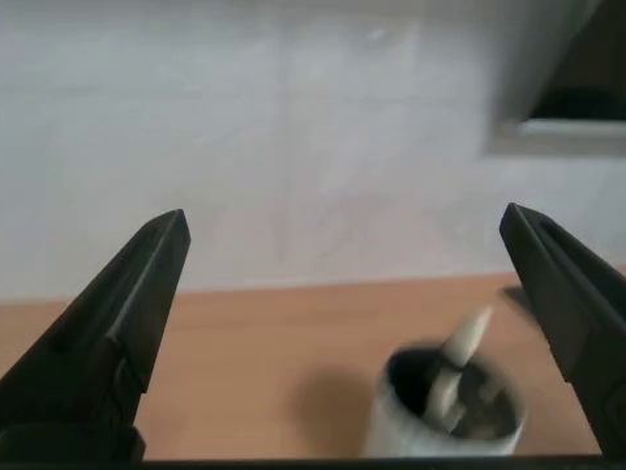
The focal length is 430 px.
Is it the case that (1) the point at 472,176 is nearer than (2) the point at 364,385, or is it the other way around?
(2) the point at 364,385

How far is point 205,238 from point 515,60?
2.206 ft

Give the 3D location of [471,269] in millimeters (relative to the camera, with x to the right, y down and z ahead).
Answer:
(378, 83, 997)

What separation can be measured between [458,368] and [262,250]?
0.508m

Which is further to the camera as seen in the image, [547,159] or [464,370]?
[547,159]

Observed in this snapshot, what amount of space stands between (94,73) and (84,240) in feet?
0.980

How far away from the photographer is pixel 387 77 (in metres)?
0.739

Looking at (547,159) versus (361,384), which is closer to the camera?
(361,384)

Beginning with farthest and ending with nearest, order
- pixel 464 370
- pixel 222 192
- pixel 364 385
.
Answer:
pixel 222 192, pixel 364 385, pixel 464 370

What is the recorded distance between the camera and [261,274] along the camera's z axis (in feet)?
2.891

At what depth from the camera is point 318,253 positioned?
88.7 cm

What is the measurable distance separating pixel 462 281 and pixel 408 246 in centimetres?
15.3

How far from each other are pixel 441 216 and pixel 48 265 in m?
0.784

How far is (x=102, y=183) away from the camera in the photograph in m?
0.725

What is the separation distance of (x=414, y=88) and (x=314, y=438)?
0.599 metres

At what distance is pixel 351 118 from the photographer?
2.496 ft

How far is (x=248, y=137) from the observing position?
739mm

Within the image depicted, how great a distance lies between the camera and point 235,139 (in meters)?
0.737

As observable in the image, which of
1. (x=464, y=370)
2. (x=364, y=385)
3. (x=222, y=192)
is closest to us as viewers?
(x=464, y=370)

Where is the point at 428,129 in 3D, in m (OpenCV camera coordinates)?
(0.220, -0.200, 0.802)

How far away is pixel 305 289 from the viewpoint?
0.853m

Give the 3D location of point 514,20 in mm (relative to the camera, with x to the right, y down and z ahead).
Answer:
(357, -380, 738)

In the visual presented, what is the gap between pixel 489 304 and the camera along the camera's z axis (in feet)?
2.873
